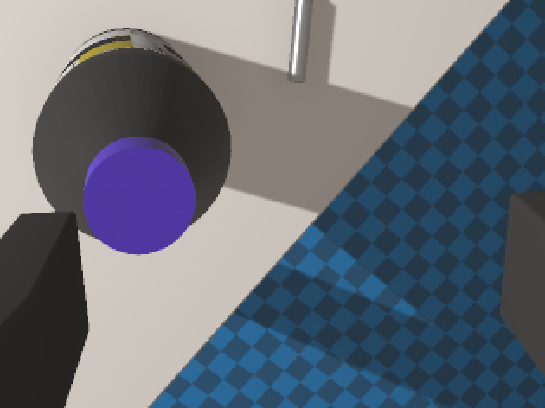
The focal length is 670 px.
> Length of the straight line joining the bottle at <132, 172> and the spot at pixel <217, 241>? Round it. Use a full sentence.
The vector from the bottle at <132, 172> to the spot at pixel <217, 241> has a length of 21 cm.
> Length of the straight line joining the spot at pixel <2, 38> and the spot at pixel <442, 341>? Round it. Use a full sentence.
The vector from the spot at pixel <2, 38> to the spot at pixel <442, 341> has a length of 119 cm.
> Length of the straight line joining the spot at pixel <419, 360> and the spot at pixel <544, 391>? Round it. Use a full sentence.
The vector from the spot at pixel <419, 360> to the spot at pixel <544, 391> has a length of 29 cm.
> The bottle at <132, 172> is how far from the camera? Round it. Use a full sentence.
The camera sees the bottle at <132, 172> at a depth of 17 cm.
